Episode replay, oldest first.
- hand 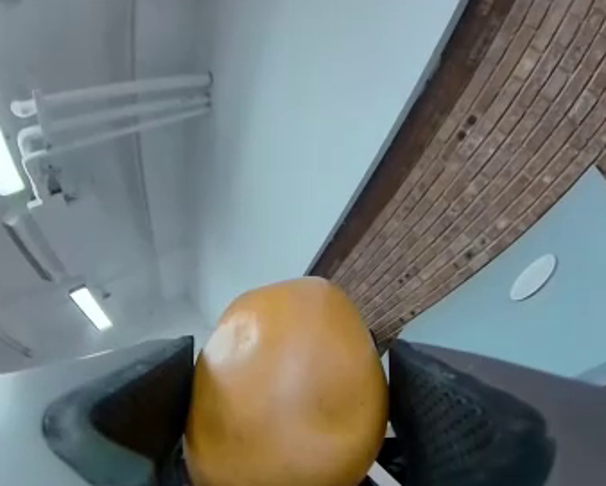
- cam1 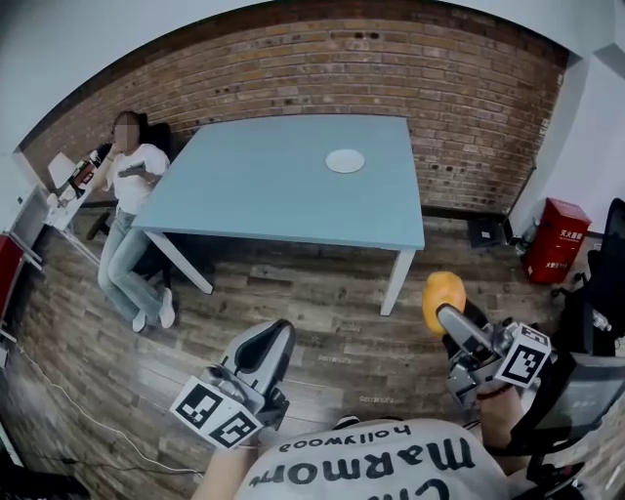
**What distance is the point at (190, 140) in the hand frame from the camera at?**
7.4 feet

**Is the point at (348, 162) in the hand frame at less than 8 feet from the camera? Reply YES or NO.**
YES

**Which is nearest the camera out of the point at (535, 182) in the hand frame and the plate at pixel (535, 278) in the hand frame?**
the plate at pixel (535, 278) in the hand frame

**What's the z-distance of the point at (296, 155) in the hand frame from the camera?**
4.7 feet

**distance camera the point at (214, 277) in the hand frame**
10.6 feet

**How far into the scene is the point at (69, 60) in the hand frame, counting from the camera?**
4.0 feet

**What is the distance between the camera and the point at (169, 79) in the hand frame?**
4.8 feet

